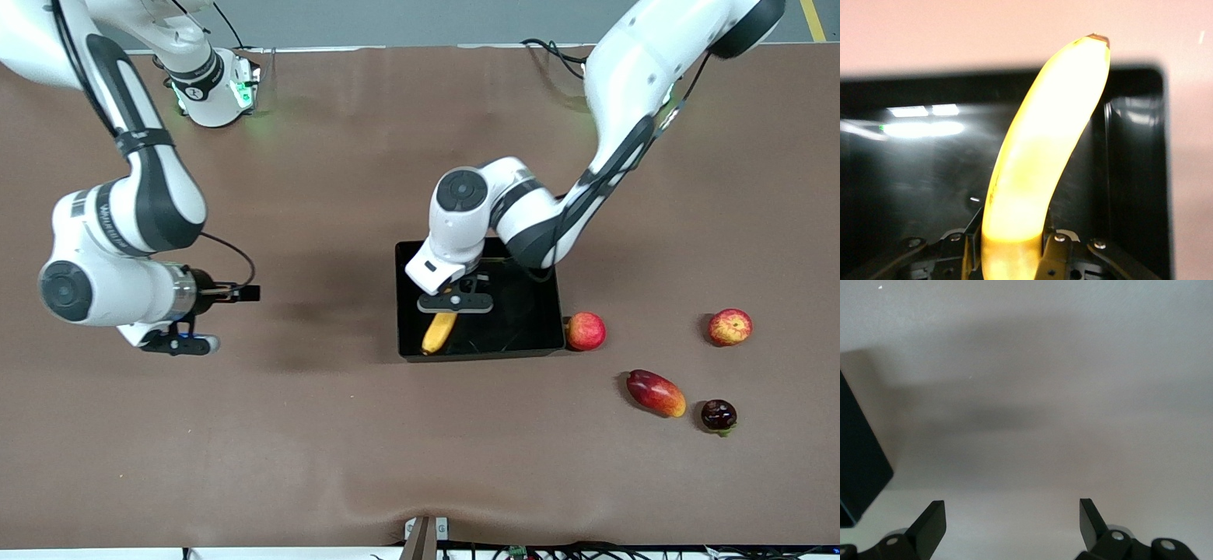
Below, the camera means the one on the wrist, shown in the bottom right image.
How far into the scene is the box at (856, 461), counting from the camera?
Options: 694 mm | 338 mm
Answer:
338 mm
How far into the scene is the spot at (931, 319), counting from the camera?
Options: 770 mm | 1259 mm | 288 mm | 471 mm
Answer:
288 mm
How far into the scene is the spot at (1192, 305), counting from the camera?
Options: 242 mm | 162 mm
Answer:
242 mm
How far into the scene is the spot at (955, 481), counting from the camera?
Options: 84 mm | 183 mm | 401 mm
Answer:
401 mm
